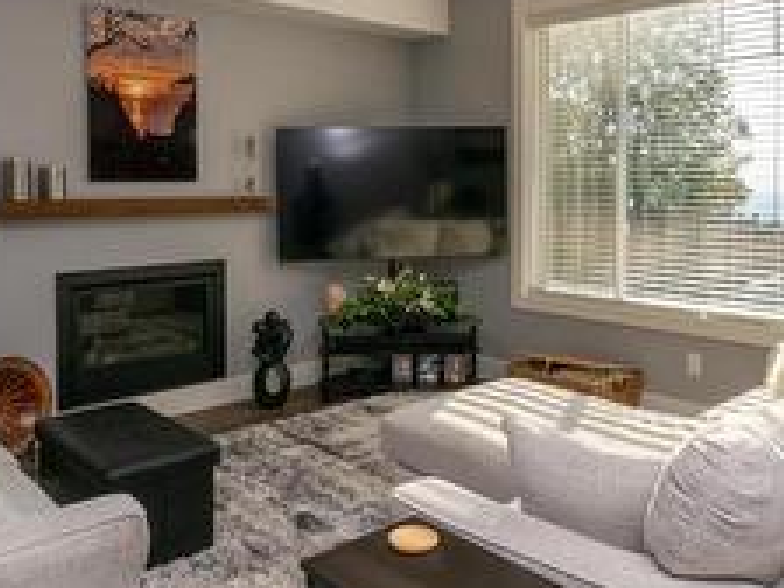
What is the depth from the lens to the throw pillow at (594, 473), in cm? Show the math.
Edge pixels: (504, 420), (663, 464)
True size across the view ≈ 31.9 cm
Size in pixels = sqrt((663 - 504)^2 + (464 - 420)^2) = 165 px
Focal length ≈ 790 px
Distance from the camera = focal length * true size / size in pixels = 790 * 31.9 / 165 = 152.7 cm
